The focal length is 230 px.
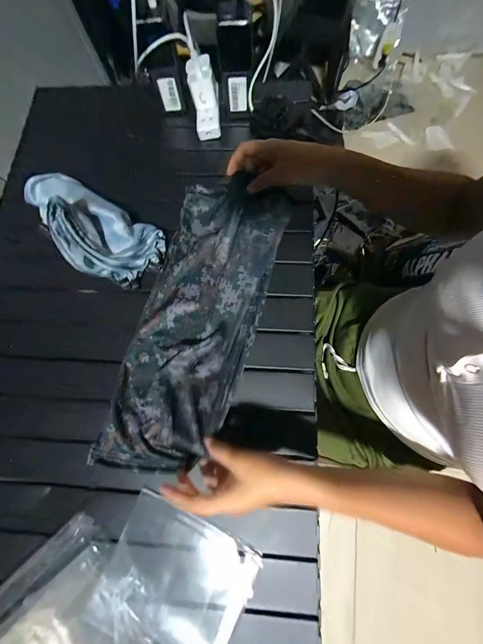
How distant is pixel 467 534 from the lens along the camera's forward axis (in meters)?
0.240

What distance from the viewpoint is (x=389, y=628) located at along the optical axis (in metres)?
0.649

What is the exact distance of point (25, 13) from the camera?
0.714 meters

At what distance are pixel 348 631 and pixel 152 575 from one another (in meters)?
0.720

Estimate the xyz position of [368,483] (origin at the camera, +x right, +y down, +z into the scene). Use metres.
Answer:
(0.139, 0.177, 0.258)

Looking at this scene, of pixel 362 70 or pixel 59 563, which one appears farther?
pixel 362 70

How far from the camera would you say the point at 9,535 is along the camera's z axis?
30.7 cm

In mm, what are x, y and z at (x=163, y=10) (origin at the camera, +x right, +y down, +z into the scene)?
(-121, -479, 360)

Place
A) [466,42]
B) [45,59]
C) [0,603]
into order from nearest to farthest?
[0,603]
[45,59]
[466,42]

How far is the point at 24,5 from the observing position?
70.1 cm

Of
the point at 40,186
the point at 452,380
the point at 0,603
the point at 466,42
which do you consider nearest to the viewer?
the point at 452,380

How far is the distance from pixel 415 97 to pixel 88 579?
1707 mm

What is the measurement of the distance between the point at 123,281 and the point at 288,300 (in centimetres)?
26.7

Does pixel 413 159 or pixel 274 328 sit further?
pixel 413 159

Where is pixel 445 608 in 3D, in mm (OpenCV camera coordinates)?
(601, 842, 689)

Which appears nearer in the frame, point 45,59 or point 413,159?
point 45,59

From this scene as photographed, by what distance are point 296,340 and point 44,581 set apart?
45.8 cm

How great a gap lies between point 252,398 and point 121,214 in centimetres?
35.1

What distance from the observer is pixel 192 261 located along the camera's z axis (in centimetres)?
38.7

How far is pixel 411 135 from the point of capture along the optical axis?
96.0cm

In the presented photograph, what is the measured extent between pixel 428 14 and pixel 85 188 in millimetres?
1537

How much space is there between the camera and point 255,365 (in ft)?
1.167

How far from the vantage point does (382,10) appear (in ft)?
3.022
